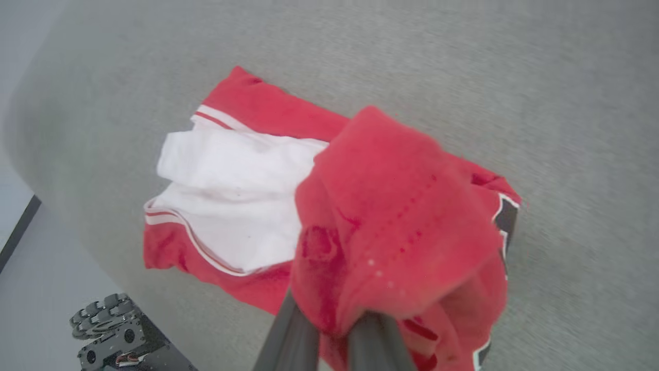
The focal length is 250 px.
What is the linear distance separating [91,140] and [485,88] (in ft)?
1.292

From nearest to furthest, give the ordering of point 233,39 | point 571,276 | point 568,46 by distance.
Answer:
point 571,276 → point 568,46 → point 233,39

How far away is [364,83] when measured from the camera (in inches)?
8.10

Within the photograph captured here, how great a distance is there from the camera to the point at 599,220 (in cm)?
15.6

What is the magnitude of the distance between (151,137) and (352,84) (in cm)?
20.2

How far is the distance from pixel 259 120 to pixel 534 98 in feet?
0.667

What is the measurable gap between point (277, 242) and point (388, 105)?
0.132 m

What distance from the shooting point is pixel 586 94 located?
17.6cm

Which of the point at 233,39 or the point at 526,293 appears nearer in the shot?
the point at 526,293

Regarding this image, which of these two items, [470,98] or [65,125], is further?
[65,125]

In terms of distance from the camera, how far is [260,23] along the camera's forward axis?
244 mm

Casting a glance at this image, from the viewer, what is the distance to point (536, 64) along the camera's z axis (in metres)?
0.187

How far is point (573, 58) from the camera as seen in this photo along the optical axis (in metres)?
0.184

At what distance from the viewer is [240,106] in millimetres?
197

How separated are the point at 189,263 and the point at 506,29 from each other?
0.312 metres

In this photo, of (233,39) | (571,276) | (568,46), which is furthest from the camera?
(233,39)

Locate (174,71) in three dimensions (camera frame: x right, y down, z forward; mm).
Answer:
(-158, -116, 254)

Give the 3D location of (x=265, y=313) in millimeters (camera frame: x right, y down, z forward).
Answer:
(-50, 99, 197)

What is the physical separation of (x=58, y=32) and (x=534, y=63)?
60.3 centimetres

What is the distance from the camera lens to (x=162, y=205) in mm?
182

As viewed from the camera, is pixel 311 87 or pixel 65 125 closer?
pixel 311 87

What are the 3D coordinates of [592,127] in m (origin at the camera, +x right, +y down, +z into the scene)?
(0.184, -0.041, 0.169)

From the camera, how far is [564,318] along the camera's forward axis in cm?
15.0
